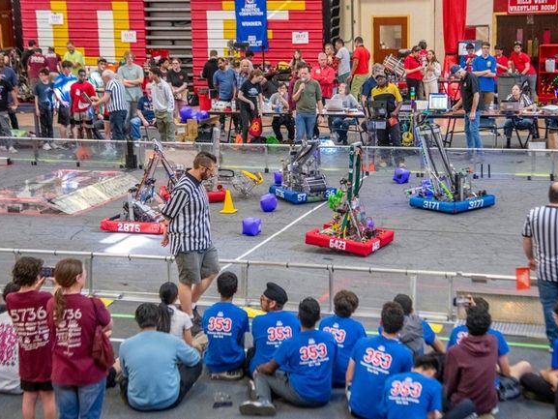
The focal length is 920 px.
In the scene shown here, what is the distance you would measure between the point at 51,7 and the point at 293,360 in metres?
27.5

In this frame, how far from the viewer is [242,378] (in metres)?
8.64

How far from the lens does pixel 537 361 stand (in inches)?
346

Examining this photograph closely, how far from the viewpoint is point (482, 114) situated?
2029 centimetres

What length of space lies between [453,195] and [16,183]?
28.0 ft

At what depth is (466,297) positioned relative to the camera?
833 cm

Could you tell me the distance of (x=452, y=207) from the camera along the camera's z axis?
14.9 metres

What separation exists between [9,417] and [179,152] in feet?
31.8

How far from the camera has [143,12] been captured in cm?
3150

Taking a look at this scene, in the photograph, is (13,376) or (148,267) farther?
(148,267)

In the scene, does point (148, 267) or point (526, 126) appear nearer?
point (148, 267)

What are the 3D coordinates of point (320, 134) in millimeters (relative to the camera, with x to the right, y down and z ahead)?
(1083, -1965, 23835)

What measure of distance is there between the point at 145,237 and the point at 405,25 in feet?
57.4

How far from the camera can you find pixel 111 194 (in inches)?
663

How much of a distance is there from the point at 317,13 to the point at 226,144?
12256mm

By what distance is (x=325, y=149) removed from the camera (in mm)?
18399

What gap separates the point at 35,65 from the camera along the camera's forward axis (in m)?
27.7

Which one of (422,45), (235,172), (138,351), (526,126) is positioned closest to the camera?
(138,351)

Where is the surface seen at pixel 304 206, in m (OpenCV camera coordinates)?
(0.43, -0.05, 15.82)

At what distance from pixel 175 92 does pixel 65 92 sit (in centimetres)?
303

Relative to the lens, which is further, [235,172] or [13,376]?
[235,172]

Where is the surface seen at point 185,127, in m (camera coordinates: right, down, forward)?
(-2.31, -2.02, 22.67)

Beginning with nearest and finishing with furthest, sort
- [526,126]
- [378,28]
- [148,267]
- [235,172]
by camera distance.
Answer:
[148,267], [235,172], [526,126], [378,28]
